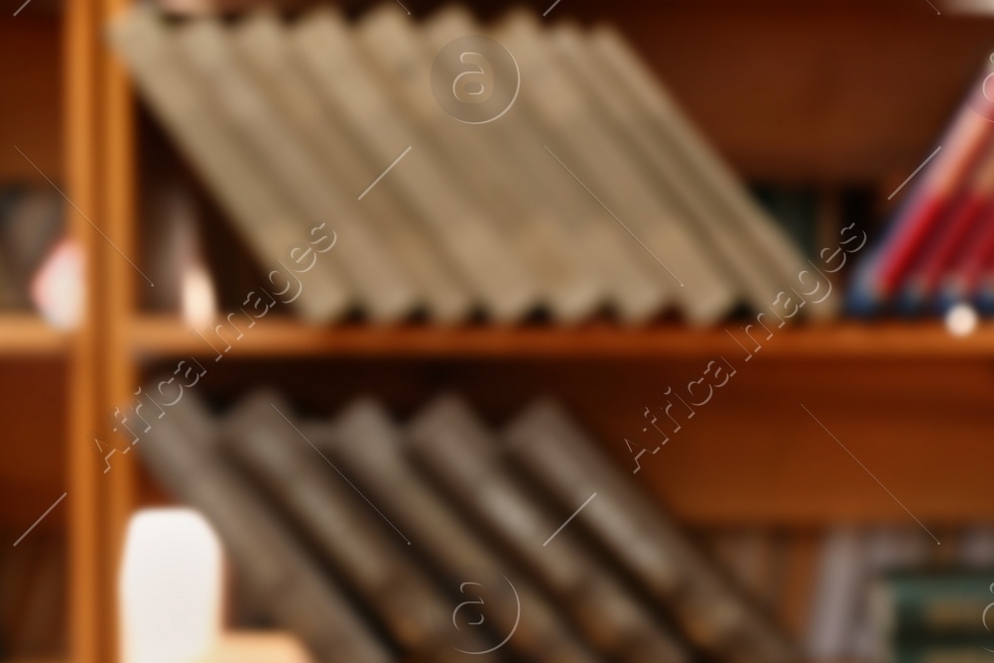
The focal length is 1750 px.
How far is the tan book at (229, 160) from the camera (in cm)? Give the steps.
Endpoints: (120, 12), (332, 319)
Physical size ≈ 34.7 cm
Size in pixels = √((332 - 120)² + (319 - 12)²) = 373 px
Distance = focal length · physical size / size in pixels = 1750 · 34.7 / 373 = 162.8 cm
